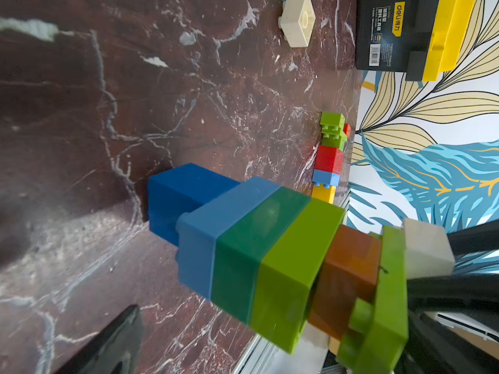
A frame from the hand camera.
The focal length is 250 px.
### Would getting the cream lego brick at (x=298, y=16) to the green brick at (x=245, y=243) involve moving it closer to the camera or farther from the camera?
closer

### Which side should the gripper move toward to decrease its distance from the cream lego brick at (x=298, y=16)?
right

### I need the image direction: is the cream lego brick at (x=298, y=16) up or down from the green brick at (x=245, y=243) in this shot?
up

